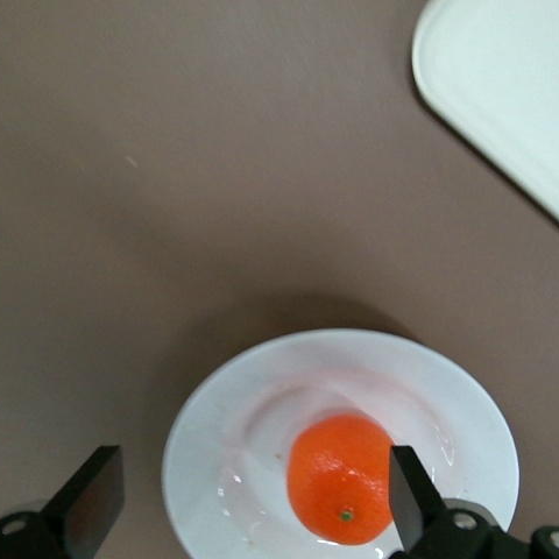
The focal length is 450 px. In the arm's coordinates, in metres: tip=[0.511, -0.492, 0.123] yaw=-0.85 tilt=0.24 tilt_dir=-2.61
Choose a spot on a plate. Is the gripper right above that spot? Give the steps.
Plate: at (225, 424)
Spot straight below the gripper: (278, 312)
Gap right in the image ~ -0.036 m
Gap up in the image ~ -0.070 m
Image right, in the arm's axes = (cos(yaw), sin(yaw)) = (cos(-0.85), sin(-0.85)) = (0.660, -0.751)
Image up, in the arm's axes = (-sin(yaw), cos(yaw)) = (0.751, 0.660)
Move = gap right * image right + gap up * image up = -0.036 * (0.660, -0.751) + (-0.070) * (0.751, 0.660) = (-0.076, -0.019) m
Goal = tip + move = (0.511, -0.492) + (-0.076, -0.019) = (0.435, -0.511) m
Distance to move = sqrt((-0.076)**2 + (-0.019)**2) = 0.078 m
Lined up (within 0.02 m)? 0.078 >= 0.02, so no
